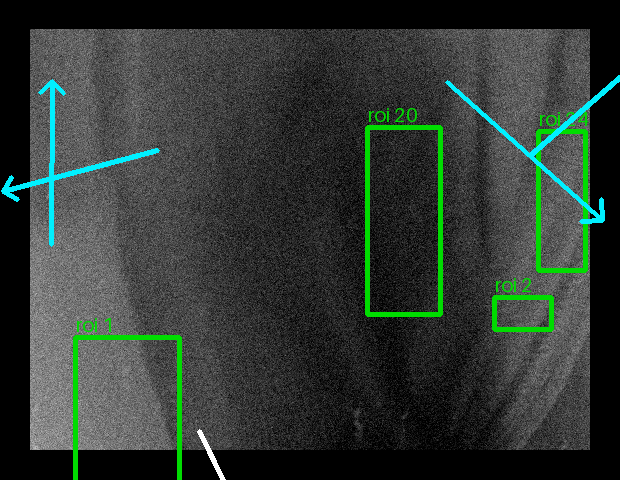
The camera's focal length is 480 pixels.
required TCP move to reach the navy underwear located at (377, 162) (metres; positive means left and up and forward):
[0.001, 0.053, 0.025]
